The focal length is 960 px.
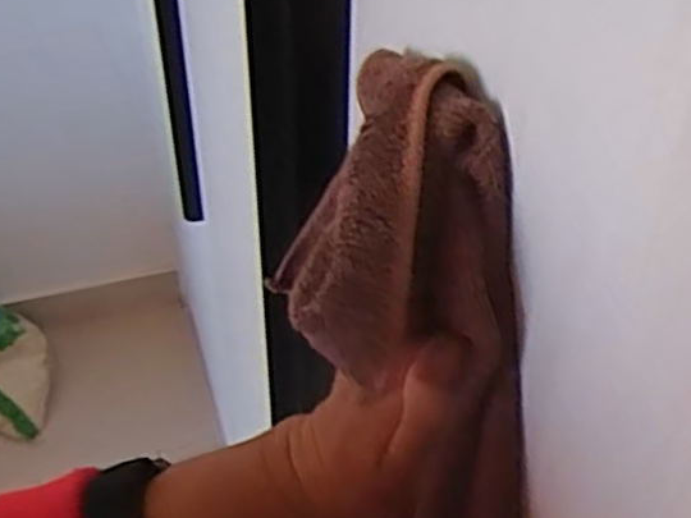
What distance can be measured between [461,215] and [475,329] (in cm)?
3.2

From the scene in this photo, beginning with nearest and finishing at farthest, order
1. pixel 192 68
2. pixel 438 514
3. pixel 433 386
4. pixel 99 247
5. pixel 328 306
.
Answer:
1. pixel 328 306
2. pixel 433 386
3. pixel 438 514
4. pixel 192 68
5. pixel 99 247

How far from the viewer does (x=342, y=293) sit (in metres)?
0.239

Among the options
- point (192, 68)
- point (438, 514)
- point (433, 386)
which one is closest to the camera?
point (433, 386)

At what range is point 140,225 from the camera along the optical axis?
5.832 ft

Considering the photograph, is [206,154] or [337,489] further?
[206,154]

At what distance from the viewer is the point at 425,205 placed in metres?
0.247

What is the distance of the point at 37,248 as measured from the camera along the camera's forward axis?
1823mm

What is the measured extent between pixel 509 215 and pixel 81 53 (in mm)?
847

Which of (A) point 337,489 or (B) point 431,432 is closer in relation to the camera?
(B) point 431,432

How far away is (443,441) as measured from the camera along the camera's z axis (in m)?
0.291

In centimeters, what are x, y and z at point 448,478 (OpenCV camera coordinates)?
(3.3, 6.9, 29.9)

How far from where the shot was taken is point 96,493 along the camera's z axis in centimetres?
37.6

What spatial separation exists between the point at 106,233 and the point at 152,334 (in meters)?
0.234

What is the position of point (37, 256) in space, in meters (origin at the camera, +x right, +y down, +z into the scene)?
(-0.585, -0.004, 1.840)

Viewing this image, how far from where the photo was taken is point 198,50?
110.9 centimetres

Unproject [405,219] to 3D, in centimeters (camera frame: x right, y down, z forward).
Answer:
(1.5, -1.0, 24.0)

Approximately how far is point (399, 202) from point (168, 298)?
5.597ft

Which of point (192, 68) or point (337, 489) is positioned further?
point (192, 68)

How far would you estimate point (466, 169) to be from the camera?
0.810ft

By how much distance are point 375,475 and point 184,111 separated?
0.931m

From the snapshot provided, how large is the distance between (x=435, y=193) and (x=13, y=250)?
5.595ft

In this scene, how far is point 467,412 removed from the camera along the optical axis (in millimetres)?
278
